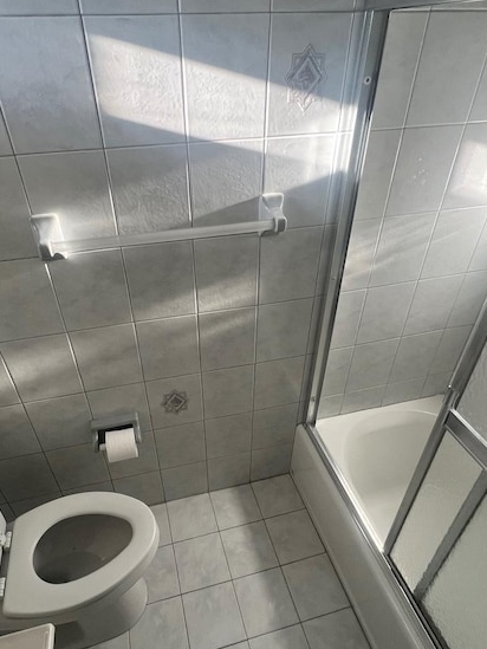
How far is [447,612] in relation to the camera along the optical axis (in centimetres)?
109

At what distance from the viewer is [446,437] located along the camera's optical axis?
1.00 meters

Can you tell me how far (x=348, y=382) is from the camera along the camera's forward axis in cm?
173

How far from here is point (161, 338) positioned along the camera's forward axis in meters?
1.27

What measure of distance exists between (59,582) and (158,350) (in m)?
0.89

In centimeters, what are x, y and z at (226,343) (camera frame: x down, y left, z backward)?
(6, 6, -135)

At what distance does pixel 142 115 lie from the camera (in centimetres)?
93

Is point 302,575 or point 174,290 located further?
point 302,575

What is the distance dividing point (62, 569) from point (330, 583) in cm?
96

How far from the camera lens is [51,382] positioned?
124 cm

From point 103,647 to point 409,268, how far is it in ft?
5.42

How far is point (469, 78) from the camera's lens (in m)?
1.16

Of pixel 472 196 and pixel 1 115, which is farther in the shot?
pixel 472 196

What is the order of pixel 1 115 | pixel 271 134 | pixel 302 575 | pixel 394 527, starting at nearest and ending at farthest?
pixel 1 115 < pixel 271 134 < pixel 394 527 < pixel 302 575

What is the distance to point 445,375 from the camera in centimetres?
189

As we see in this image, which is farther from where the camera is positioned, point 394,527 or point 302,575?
point 302,575

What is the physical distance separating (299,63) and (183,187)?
1.22 ft

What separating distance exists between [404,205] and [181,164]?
74 cm

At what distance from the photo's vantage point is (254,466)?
179 centimetres

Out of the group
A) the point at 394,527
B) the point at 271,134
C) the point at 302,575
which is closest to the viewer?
the point at 271,134

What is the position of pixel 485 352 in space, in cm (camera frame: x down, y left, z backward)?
(6, -49, -89)

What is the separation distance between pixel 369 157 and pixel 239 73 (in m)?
0.45

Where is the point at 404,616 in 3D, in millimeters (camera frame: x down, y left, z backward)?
(834, -454, -1189)
